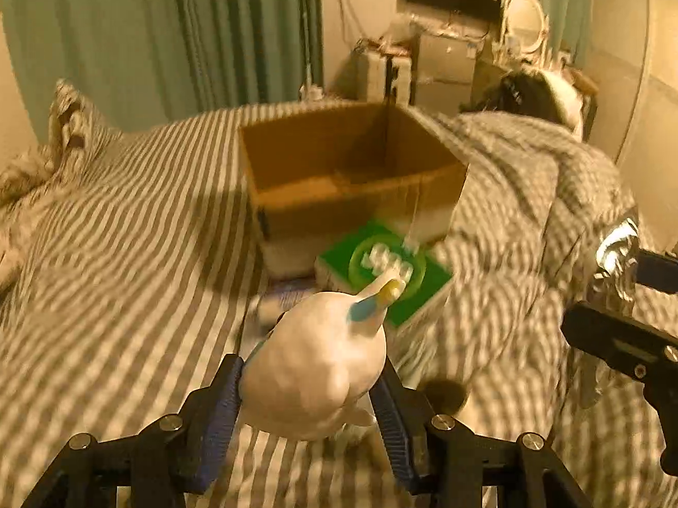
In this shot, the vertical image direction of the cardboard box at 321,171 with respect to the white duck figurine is up.
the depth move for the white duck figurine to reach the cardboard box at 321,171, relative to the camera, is farther
